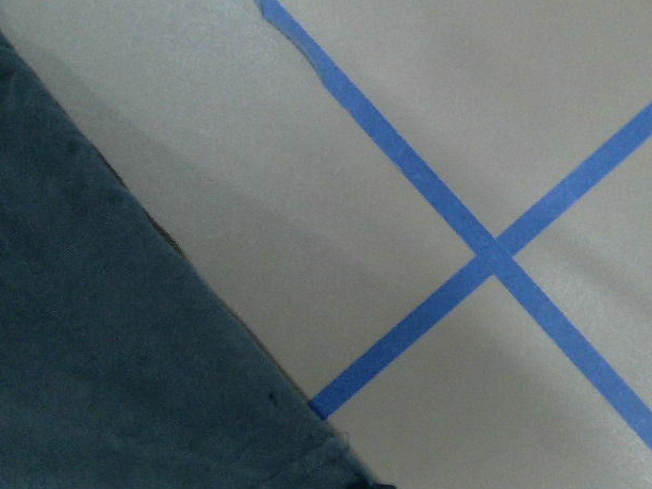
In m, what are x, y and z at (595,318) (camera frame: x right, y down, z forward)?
(0.107, 0.029, 0.195)

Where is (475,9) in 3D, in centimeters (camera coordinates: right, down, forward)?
(6.3, -9.9, 20.8)

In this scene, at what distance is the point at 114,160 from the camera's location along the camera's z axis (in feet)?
0.717

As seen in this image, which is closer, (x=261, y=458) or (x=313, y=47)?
(x=261, y=458)

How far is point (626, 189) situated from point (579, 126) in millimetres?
32

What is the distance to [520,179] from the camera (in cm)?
20.1

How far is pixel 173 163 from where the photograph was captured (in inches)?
8.50

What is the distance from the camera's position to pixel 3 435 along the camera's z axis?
0.188 metres

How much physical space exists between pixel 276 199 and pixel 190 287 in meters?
0.051

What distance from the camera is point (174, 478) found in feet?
0.592

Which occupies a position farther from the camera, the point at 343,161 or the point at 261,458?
the point at 343,161

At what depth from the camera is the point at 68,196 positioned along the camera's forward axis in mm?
201

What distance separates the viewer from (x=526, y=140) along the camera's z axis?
20.2cm

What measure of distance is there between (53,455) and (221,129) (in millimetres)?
145

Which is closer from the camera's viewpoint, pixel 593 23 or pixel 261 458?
pixel 261 458

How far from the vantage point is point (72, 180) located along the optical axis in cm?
20.3

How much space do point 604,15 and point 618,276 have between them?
10.8 centimetres

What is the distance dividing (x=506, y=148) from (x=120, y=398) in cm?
18.2

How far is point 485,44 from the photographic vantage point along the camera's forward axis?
20.7 centimetres

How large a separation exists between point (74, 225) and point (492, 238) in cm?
17.0

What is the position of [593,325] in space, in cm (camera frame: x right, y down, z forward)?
(10.6, 3.2, 19.5)
